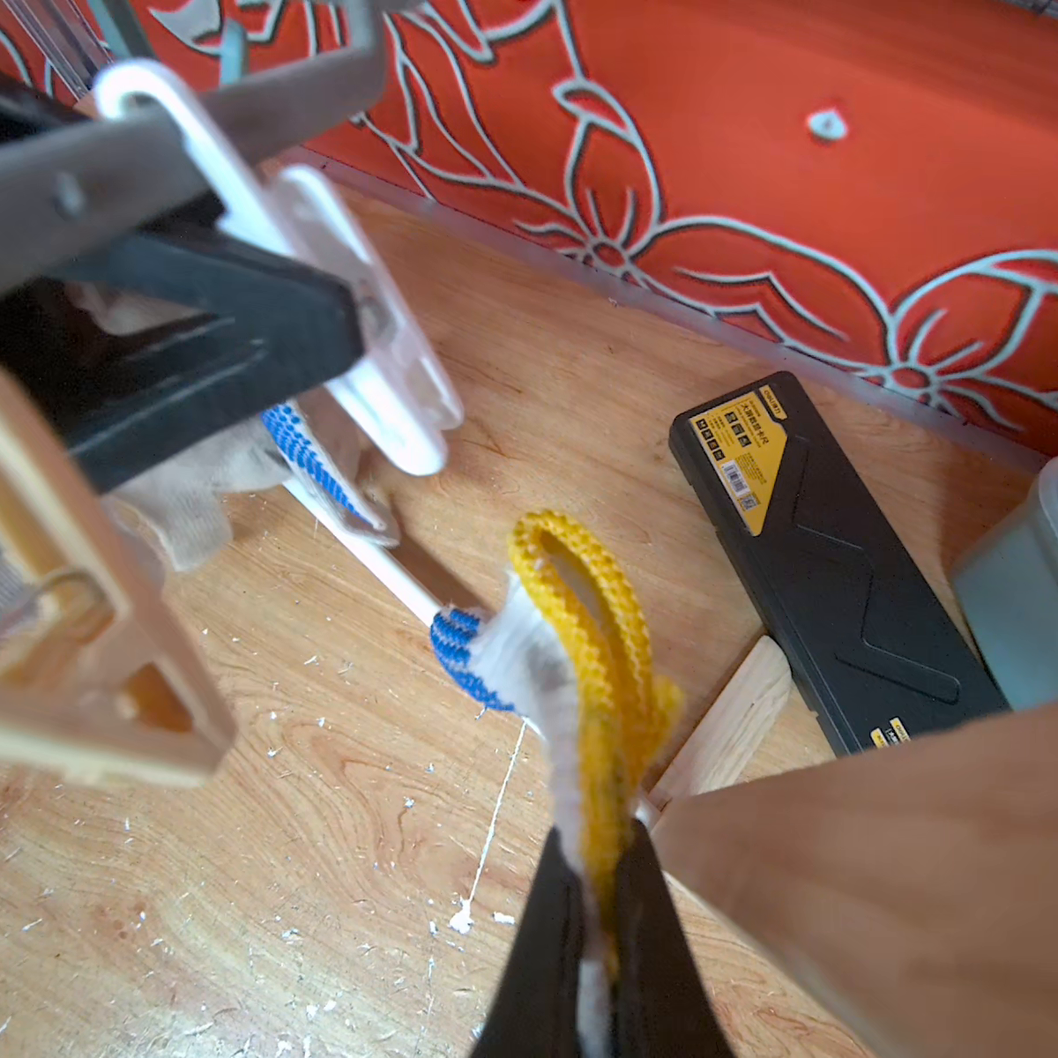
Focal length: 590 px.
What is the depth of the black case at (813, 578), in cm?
34.9
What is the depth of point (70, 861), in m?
0.30
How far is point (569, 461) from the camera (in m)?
0.38
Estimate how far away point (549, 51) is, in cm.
34.4
